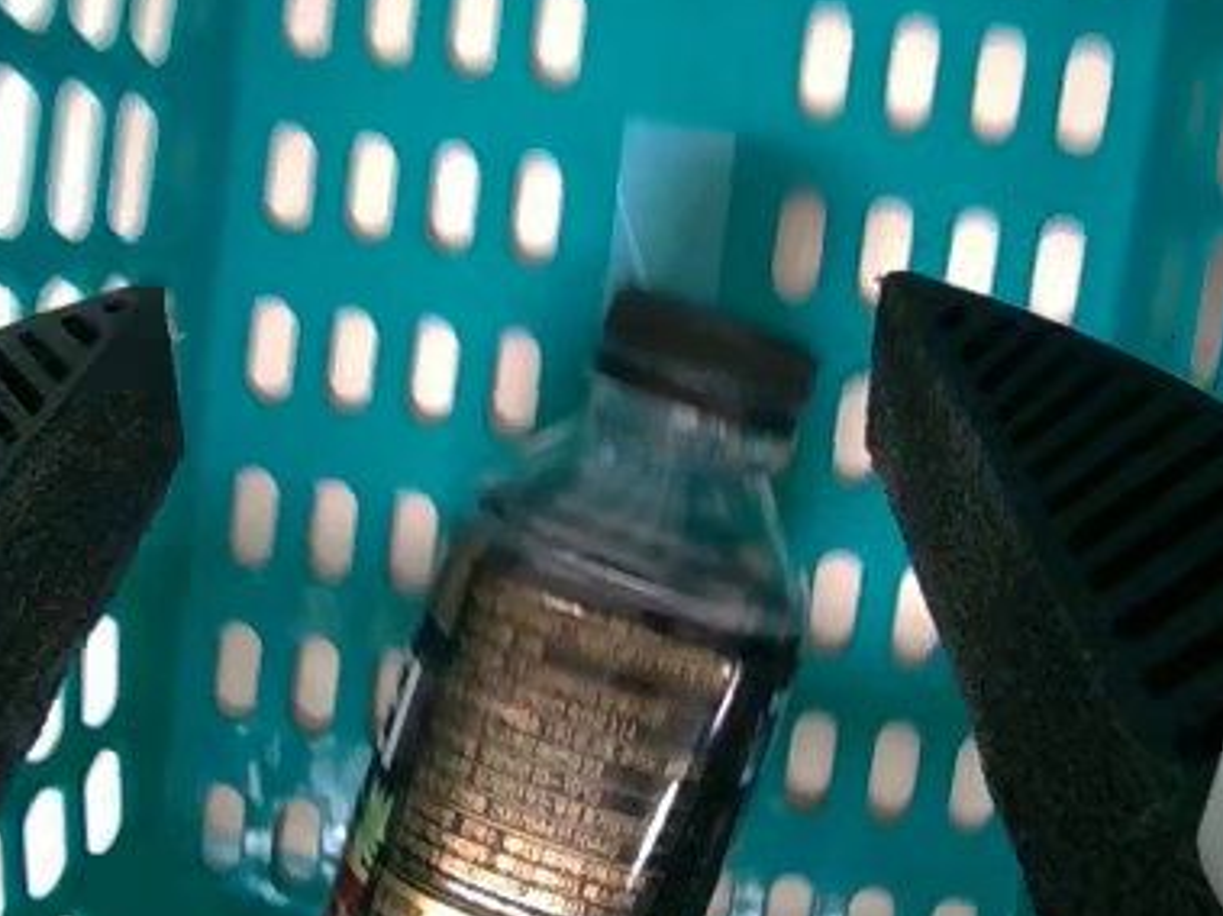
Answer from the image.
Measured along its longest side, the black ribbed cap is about 0.038 meters.
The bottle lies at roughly 0.203 meters from the camera.
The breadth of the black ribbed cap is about 0.017 meters.
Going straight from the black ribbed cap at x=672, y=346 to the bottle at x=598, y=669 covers 0.056 meters.
